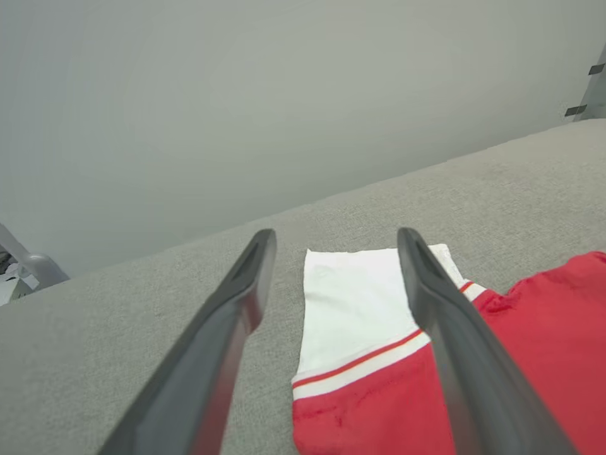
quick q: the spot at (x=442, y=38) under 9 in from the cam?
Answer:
No
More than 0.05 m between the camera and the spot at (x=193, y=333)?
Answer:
Yes
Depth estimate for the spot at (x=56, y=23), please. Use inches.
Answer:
Looks like 14.5 in.
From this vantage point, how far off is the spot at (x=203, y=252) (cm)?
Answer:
I'd estimate 34.5 cm.
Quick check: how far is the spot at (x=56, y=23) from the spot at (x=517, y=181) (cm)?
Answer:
Close to 59.3 cm.
